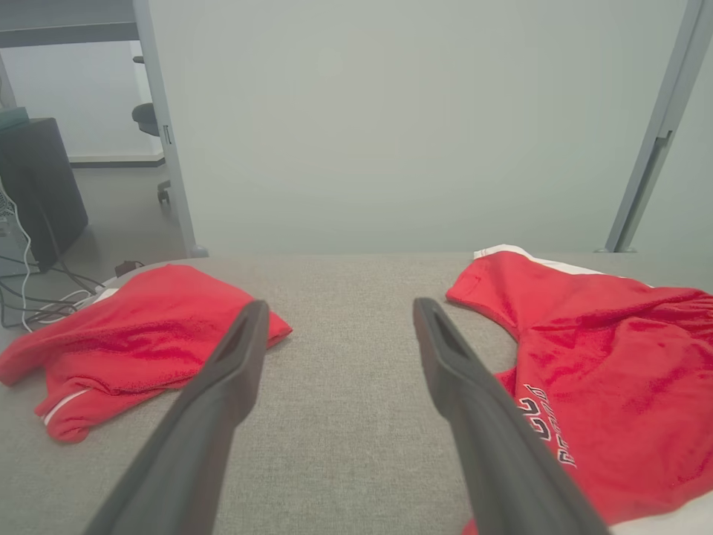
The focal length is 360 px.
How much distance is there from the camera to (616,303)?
13.77 inches

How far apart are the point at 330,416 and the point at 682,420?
10.11 inches

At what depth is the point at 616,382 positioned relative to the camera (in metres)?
0.27

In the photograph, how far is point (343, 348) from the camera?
12.80 inches

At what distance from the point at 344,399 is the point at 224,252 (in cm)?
66.2

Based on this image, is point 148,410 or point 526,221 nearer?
point 148,410

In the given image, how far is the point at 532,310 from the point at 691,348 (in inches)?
5.07

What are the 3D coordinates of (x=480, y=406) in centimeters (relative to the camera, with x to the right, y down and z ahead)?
(2.4, 2.7, 7.1)

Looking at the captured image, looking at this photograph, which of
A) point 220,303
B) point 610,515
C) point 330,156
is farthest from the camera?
point 330,156

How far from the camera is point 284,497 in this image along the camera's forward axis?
0.21 m

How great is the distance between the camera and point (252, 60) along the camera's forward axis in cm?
67.0

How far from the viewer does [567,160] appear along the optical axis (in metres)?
0.78

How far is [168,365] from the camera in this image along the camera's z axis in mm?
281

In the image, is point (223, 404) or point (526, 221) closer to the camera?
point (223, 404)

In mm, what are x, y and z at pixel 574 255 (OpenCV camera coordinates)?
(309, -16, 519)

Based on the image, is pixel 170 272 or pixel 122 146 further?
pixel 122 146

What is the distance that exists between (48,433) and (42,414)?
0.061ft

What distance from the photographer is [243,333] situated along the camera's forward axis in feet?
0.29

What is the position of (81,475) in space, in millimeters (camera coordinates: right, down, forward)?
(-181, 136, 221)

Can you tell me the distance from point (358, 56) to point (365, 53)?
1.4 cm

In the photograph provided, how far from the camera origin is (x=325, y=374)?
29.8cm

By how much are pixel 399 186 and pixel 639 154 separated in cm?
51.6

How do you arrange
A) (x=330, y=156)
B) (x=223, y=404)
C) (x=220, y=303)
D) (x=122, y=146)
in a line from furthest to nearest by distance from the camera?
(x=122, y=146) > (x=330, y=156) > (x=220, y=303) > (x=223, y=404)
